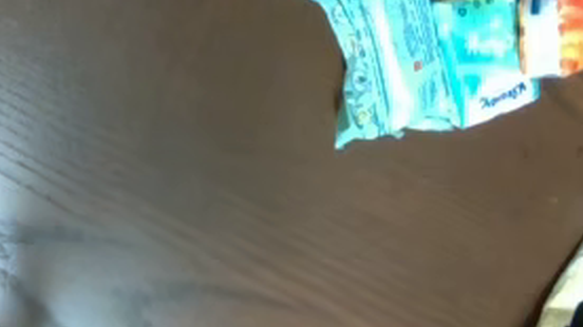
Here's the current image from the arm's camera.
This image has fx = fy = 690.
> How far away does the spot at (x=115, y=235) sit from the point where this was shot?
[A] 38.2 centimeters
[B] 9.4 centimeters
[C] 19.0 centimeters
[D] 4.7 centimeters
A
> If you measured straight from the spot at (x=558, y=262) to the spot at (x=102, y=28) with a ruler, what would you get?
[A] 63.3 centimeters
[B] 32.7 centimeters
B
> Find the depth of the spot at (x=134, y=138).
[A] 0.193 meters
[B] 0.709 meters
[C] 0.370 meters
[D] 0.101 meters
C
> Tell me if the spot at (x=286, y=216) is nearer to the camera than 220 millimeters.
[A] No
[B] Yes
A
